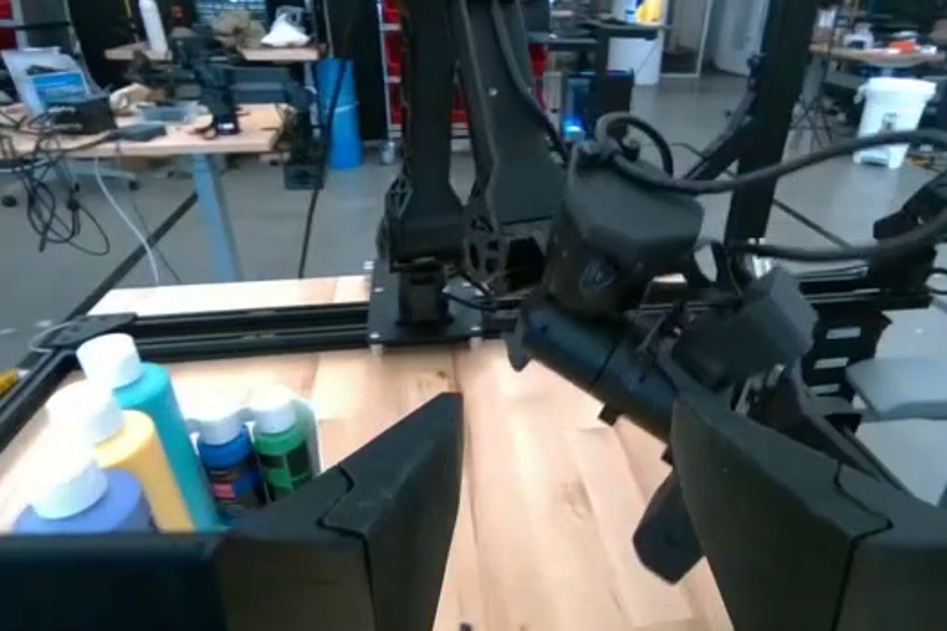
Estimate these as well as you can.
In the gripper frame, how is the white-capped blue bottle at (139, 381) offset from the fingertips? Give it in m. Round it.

It's 0.23 m to the left, 0.09 m down and 0.21 m forward.

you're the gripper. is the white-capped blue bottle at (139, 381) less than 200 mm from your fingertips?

nope

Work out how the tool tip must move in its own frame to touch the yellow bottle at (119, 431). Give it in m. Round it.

Measured from the fingertips in the tool frame, the yellow bottle at (119, 431) lies 0.22 m to the left, 0.10 m down and 0.17 m forward.

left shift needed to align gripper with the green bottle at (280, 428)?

yep

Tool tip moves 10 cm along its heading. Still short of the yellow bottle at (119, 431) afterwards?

yep

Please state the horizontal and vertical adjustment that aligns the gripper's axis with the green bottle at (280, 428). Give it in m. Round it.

The in-plane displacement from the gripper axis to the green bottle at (280, 428) amounts to 0.17 m to the left and 0.14 m down.

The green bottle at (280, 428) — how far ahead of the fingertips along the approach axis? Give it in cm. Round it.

24 cm from the fingertips.

